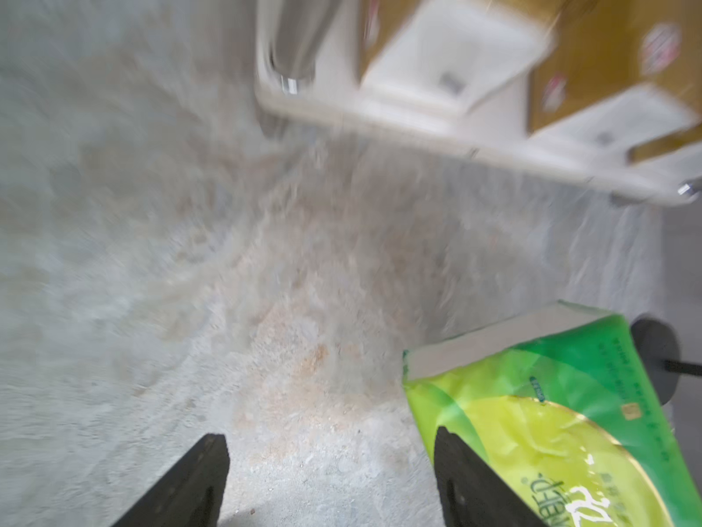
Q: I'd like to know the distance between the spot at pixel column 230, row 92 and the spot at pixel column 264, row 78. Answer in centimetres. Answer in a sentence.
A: distance from the spot at pixel column 230, row 92 to the spot at pixel column 264, row 78 is roughly 7.3 centimeters
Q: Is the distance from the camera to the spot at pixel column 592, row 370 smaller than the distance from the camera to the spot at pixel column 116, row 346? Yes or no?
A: Yes.
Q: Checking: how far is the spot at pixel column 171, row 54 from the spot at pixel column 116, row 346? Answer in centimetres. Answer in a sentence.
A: The estimated distance from the spot at pixel column 116, row 346 to the spot at pixel column 171, row 54 is 19.3 centimeters.
